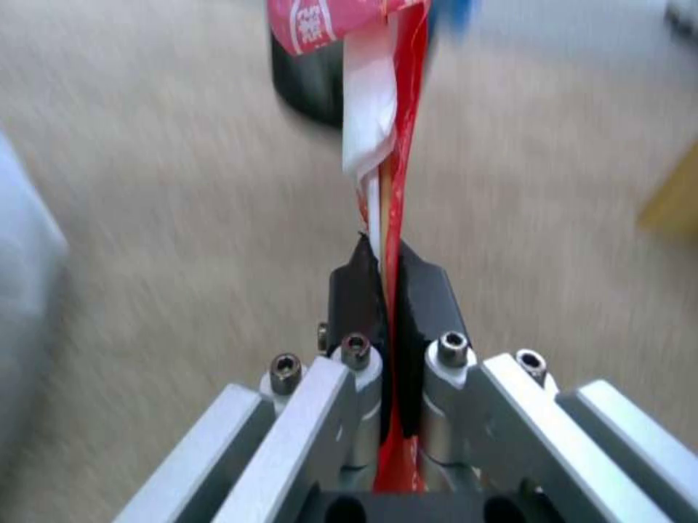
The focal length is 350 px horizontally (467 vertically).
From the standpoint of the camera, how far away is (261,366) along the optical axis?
1.275 feet

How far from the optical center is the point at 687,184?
59.5 centimetres

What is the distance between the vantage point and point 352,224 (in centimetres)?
53.2

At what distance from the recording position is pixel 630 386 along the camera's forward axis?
44.7 cm

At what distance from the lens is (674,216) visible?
0.637 m

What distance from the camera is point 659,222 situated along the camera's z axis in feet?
2.105

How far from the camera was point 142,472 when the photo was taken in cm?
31.6
